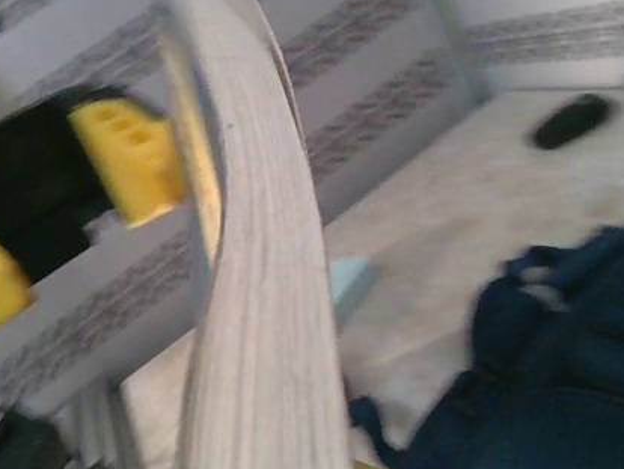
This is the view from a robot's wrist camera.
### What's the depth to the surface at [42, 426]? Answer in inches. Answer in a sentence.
The z-distance from the camera to the surface at [42, 426] is 20 in.

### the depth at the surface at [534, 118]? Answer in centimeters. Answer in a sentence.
In this image, the depth of the surface at [534, 118] is roughly 80 cm.

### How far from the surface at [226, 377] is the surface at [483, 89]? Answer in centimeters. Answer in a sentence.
The straight-line distance between the surface at [483, 89] and the surface at [226, 377] is 99 cm.

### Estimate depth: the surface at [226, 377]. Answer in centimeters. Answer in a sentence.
In this image, the depth of the surface at [226, 377] is roughly 6 cm.

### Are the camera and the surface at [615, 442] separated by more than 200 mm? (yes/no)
yes

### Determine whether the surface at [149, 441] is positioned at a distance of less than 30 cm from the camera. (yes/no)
no

